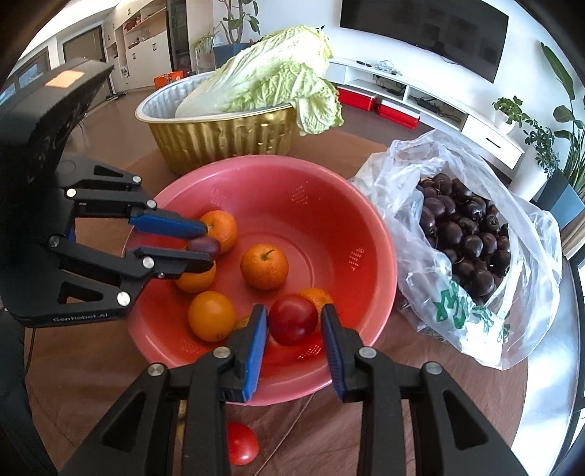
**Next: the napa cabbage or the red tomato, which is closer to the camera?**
the red tomato

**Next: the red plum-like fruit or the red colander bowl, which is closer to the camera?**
the red plum-like fruit

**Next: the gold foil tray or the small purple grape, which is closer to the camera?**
the small purple grape

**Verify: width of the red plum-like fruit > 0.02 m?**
yes

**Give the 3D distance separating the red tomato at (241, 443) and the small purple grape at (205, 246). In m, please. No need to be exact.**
0.14 m

